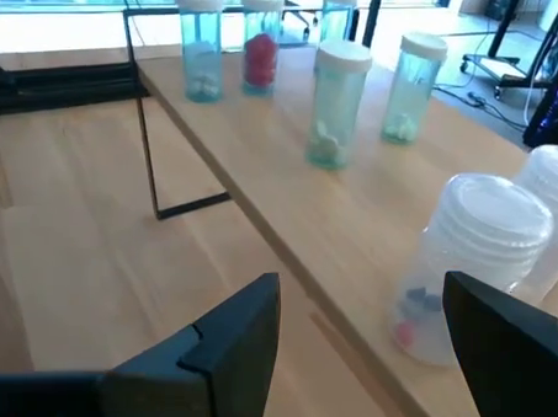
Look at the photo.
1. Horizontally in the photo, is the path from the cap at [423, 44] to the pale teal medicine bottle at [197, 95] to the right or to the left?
left
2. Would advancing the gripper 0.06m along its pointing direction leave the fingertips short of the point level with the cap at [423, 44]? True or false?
true
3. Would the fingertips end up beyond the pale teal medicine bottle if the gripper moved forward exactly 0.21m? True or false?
true
